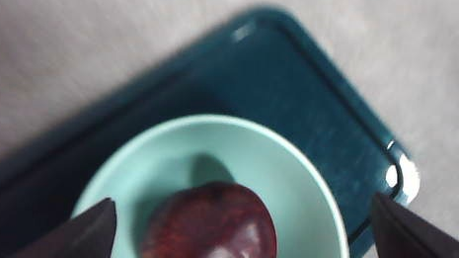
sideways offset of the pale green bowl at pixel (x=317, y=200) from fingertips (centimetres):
3 right
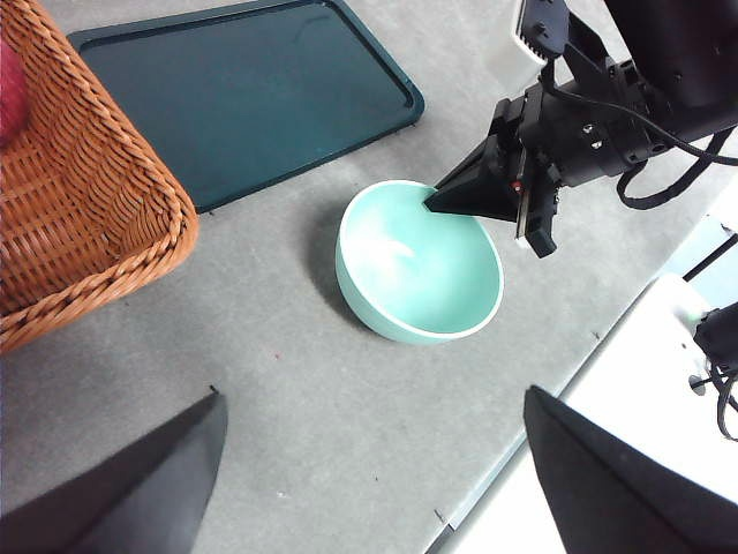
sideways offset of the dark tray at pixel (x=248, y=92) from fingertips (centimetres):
10 left
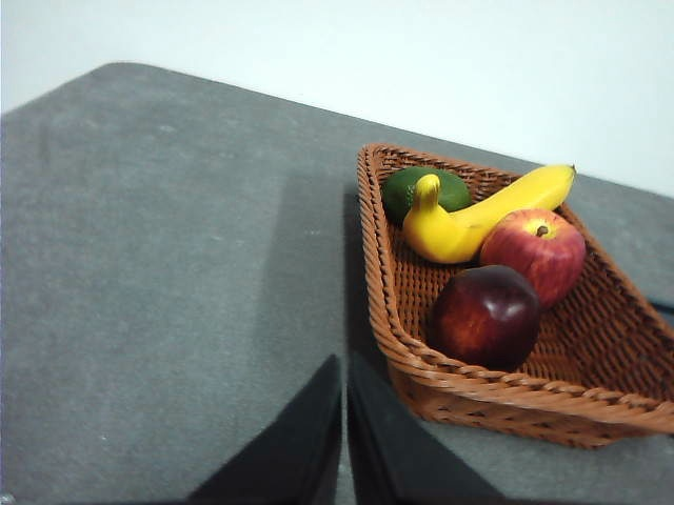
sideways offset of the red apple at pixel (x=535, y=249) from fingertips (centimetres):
13 right
